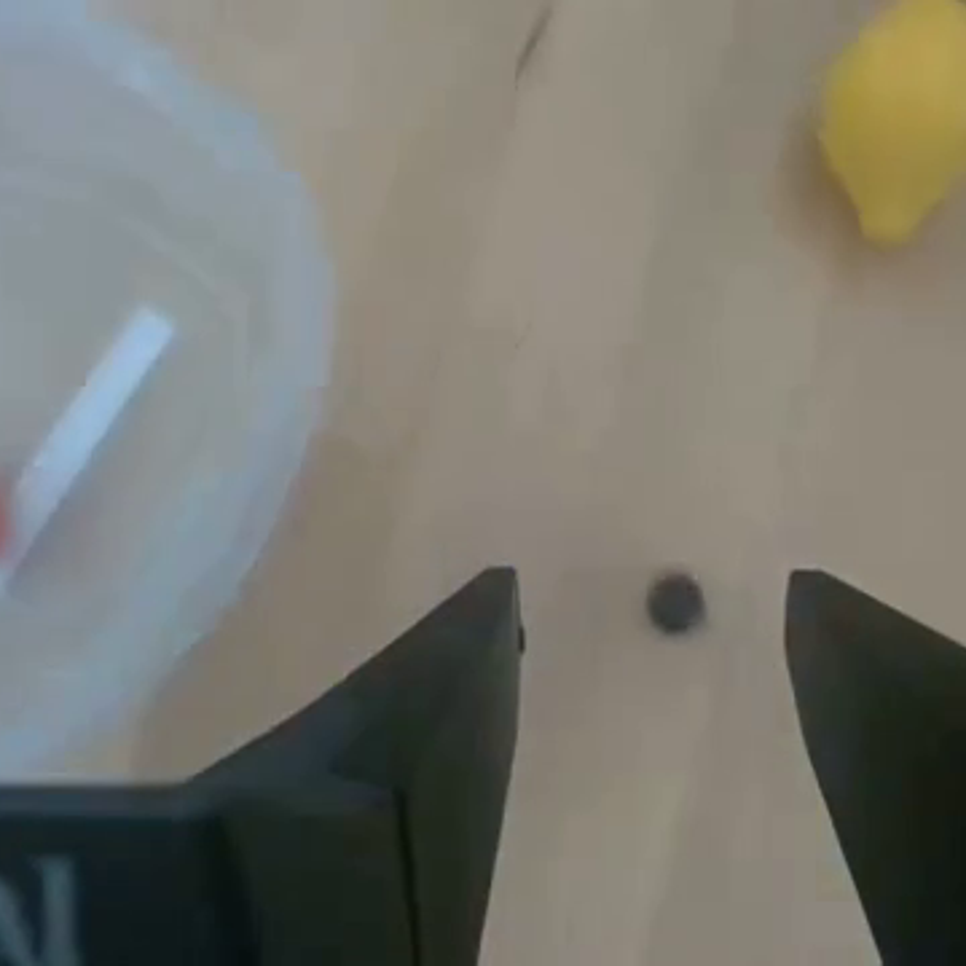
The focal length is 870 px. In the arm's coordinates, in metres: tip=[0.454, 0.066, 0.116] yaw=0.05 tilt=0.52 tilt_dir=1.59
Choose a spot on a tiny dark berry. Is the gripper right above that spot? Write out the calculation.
Tiny dark berry: pixel (677, 605)
Where the gripper would land: (588, 628)
Offset right in the image ≈ 0.023 m
Offset up in the image ≈ 0.006 m
Image right, in the arm's axes = (cos(yaw), sin(yaw)) = (cos(0.05), sin(0.05)) = (0.999, 0.050)
Image up, in the arm's axes = (-sin(yaw), cos(yaw)) = (-0.050, 0.999)
Move = offset right · image right + offset up · image up = 0.023 · (0.999, 0.050) + 0.006 · (-0.050, 0.999) = (0.023, 0.007) m
New position = tip + move = (0.454, 0.066) + (0.023, 0.007) = (0.477, 0.073) m
Distance to move = √(0.023² + 0.007²) = 0.024 m
Lined up (within 0.02 m)? 0.024 ≥ 0.02, so no
